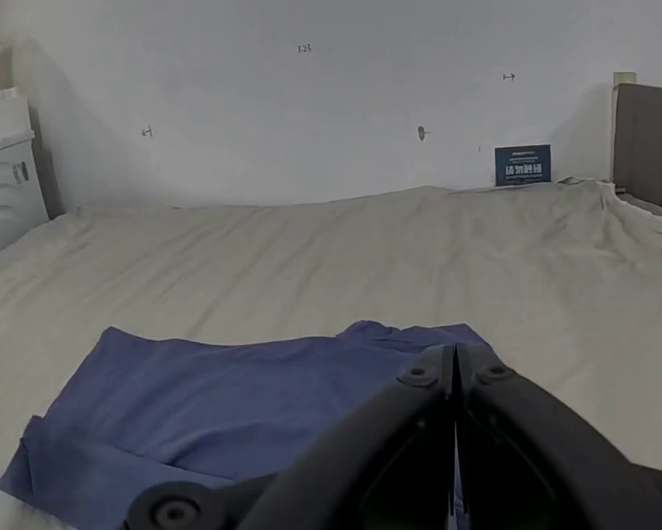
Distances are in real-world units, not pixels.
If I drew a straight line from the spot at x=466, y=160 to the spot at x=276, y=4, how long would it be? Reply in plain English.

roughly 0.756m

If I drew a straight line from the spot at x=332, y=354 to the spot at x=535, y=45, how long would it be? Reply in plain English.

roughly 0.996m

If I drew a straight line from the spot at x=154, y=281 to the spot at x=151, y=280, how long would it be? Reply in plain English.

roughly 0.011m

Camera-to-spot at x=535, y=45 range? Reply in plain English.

Somewhere near 0.908m.

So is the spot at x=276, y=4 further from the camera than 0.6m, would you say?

Yes

